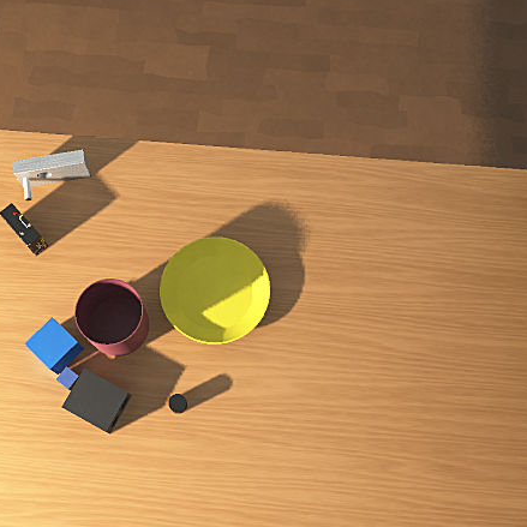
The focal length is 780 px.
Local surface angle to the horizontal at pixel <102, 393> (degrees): 0
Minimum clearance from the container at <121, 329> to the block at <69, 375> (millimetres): 47
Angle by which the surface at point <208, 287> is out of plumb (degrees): 90
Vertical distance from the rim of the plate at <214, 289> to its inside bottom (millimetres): 18
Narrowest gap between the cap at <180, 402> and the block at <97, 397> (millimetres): 58
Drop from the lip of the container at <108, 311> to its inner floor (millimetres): 99
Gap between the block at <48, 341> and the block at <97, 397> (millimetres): 31
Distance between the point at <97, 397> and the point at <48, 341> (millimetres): 108
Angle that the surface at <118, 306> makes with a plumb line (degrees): 90
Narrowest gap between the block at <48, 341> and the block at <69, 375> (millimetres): 6
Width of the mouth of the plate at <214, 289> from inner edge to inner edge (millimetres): 162
